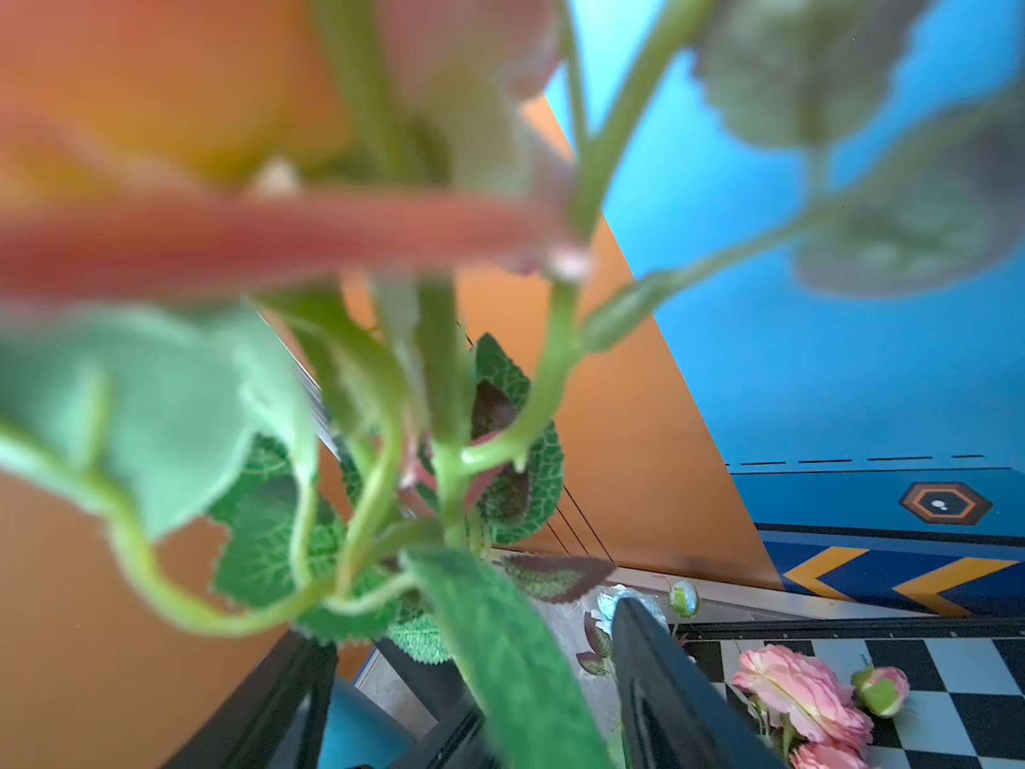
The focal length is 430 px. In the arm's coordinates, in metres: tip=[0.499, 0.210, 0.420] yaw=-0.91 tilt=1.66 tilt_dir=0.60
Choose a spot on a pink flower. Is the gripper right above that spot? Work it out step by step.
Pink flower: at (795, 684)
Spot straight below the gripper: (475, 620)
Gap right in the image ≈ 0.071 m
Gap up in the image ≈ 0.140 m, ignoring height (the point only appears below the landing spot because of the viewpoint)
Image right, in the arm's axes = (cos(yaw), sin(yaw)) = (cos(-0.91), sin(-0.91)) = (0.614, -0.790)
Image up, in the arm's axes = (-sin(yaw), cos(yaw)) = (0.790, 0.614)
Move = gap right × image right + gap up × image up = 0.071 × (0.614, -0.790) + 0.140 × (0.790, 0.614) = (0.154, 0.030) m
Goal = tip + move = (0.499, 0.210) + (0.154, 0.030) = (0.653, 0.240) m
Length of the move = √(0.154² + 0.030²) = 0.157 m
Lined up (within 0.02 m)? 0.157 ≥ 0.02, so no
